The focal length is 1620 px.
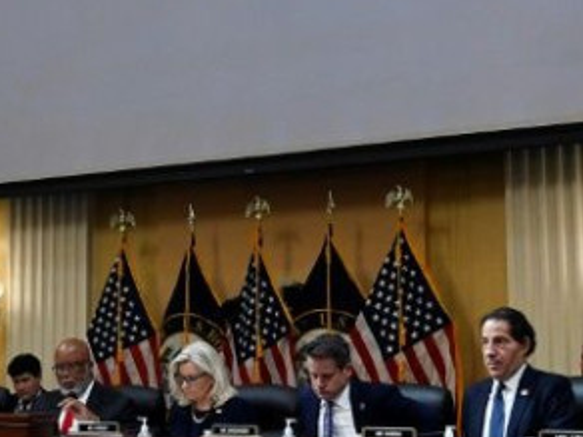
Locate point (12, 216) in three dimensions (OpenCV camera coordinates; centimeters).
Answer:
(-160, -1, 928)

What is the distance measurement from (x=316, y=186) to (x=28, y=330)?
2.04 metres

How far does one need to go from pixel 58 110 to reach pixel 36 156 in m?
0.28

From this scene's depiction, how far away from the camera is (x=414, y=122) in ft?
23.6

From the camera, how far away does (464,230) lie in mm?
7833

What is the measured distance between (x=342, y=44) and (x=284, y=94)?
1.23 feet

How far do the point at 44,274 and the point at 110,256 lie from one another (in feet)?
1.48

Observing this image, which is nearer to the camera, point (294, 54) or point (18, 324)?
point (294, 54)

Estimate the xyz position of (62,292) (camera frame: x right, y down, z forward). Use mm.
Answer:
(-1274, 414, 9021)

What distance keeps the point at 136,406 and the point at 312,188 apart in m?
1.74

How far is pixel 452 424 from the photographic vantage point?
21.2 feet

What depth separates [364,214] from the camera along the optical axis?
8.01m

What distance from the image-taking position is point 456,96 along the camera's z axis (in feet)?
23.3

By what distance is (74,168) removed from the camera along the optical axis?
27.2 feet

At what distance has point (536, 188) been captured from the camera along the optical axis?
751 cm

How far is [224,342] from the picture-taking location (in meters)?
8.25

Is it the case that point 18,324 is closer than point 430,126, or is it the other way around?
point 430,126

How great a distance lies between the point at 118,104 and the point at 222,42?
0.71 metres

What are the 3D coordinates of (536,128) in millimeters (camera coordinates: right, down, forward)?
(1008, -374, 6853)

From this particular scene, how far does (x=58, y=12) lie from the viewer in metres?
8.39
